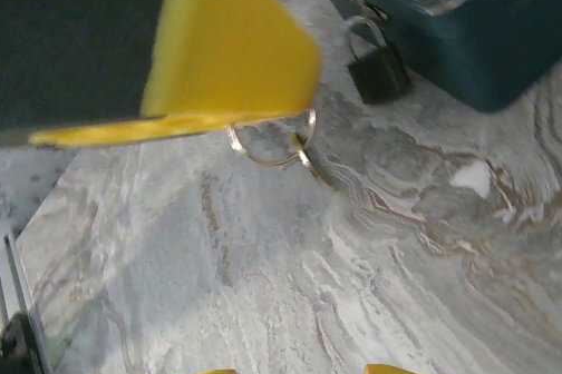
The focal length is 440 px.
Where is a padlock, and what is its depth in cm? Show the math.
Position in the image: (380, 78)
Endpoints: (349, 69), (393, 49)
Apparent span = √((393 − 349)² + (69 − 49)²) = 48 px
True span ≈ 2.9 cm
Distance = focal length × true span ÷ apparent span = 440 × 2.9 ÷ 48 = 26.6 cm
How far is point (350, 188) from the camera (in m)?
0.26
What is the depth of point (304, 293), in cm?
24.8
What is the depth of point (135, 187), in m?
0.44
